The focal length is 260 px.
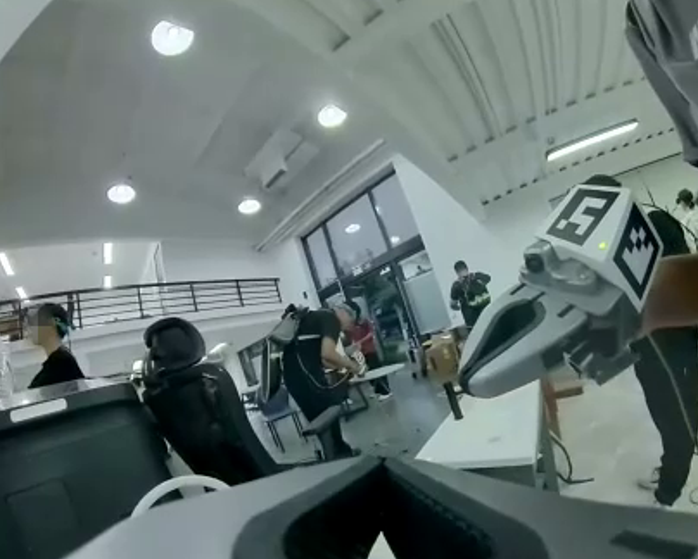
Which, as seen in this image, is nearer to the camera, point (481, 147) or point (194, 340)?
point (194, 340)

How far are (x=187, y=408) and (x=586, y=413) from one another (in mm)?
2773

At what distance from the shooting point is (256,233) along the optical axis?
7.37m

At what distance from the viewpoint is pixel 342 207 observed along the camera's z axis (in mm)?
6642

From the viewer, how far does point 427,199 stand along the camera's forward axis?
4.87 m

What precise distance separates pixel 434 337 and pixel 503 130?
3.59 meters

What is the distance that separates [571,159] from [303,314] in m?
4.40

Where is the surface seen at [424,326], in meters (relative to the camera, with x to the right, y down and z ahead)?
(1.552, 0.960, 5.172)

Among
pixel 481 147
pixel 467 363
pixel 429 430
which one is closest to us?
pixel 467 363

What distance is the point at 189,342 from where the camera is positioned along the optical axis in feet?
2.35

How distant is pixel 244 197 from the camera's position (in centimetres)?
600.5

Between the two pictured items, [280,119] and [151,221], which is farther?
[151,221]

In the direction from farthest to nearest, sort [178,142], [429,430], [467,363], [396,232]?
[396,232]
[178,142]
[429,430]
[467,363]

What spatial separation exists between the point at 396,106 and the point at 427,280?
3.88 metres

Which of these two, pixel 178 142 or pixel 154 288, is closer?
pixel 178 142

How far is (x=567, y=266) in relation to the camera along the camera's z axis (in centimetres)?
16.3

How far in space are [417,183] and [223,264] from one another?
501.1cm

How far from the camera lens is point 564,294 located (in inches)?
6.22

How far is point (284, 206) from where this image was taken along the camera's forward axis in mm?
6577

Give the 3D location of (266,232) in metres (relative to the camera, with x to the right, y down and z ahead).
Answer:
(-2.271, -1.349, 7.290)

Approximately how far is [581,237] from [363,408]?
3.65 m

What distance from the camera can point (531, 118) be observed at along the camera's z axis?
2150mm

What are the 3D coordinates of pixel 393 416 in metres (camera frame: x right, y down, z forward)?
(0.505, 1.619, 2.759)
